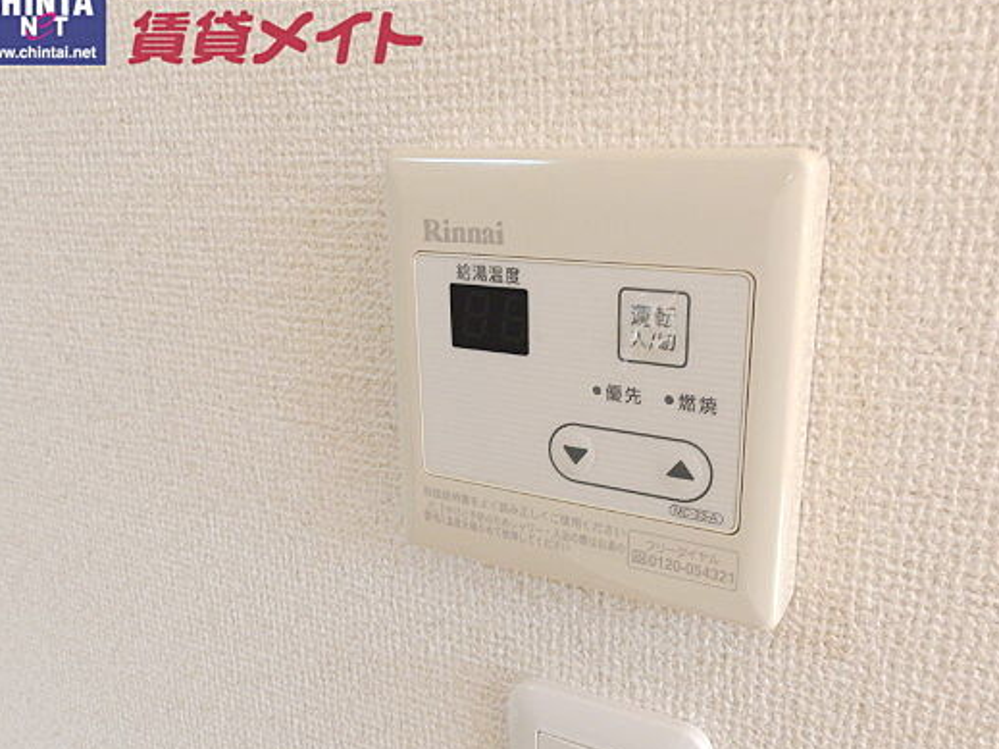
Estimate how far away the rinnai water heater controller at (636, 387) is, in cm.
21.1
